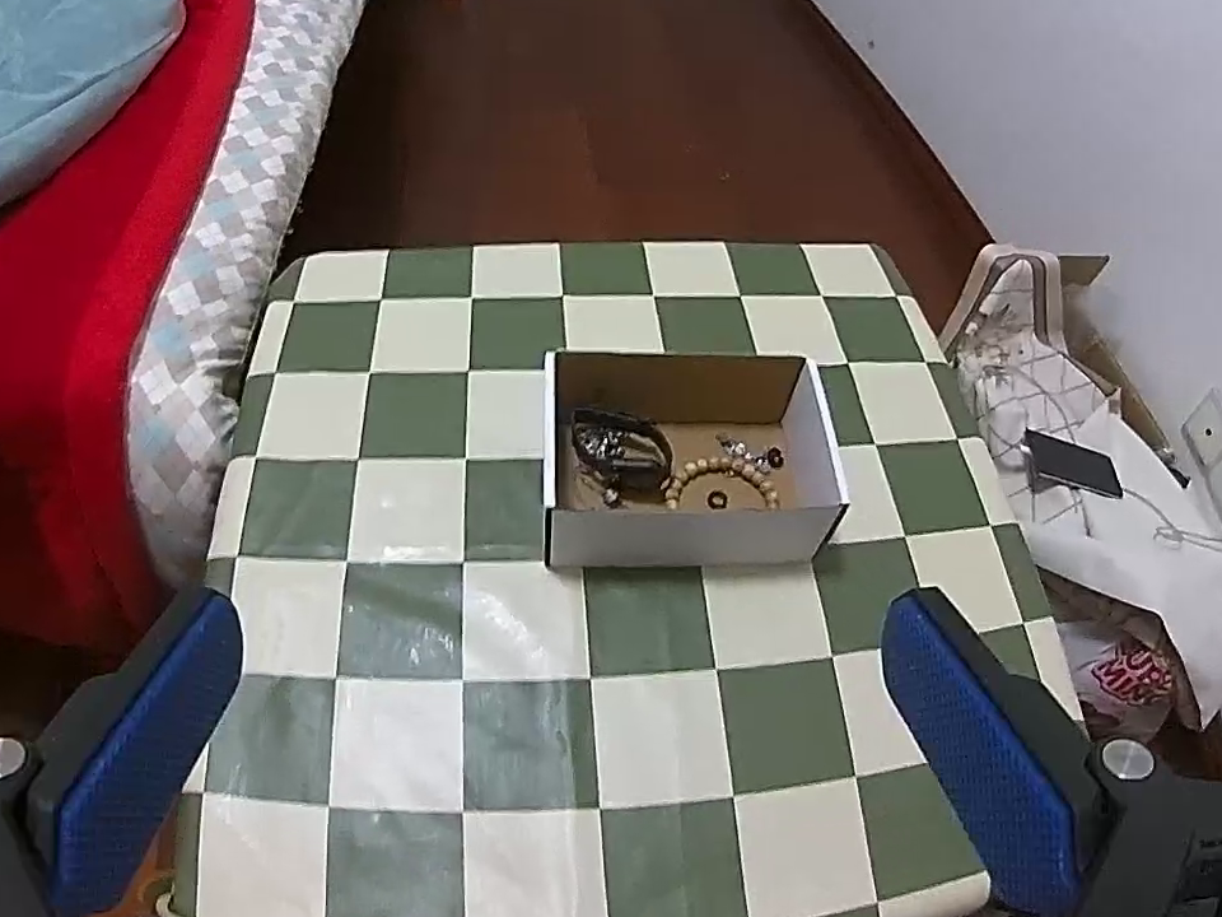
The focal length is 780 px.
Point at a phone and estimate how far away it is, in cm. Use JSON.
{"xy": [1057, 462], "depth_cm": 80.7}
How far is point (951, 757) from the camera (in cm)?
8.6
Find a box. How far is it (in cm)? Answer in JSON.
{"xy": [759, 399], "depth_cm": 53.2}
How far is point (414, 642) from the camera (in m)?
0.435
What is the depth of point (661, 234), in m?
1.388
